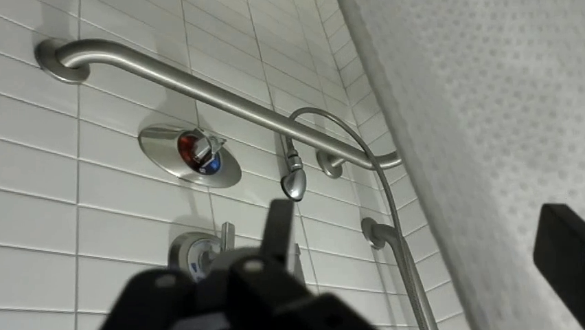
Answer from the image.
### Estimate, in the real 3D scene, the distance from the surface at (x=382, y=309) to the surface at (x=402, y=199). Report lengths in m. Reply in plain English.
The direct distance between the surface at (x=382, y=309) and the surface at (x=402, y=199) works out to 0.326 m.

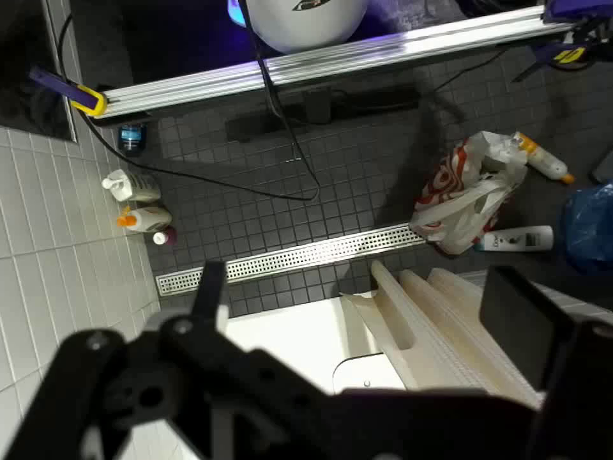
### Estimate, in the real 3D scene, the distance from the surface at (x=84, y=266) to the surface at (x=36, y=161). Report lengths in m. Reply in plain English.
The direct distance between the surface at (x=84, y=266) and the surface at (x=36, y=161) works out to 0.275 m.

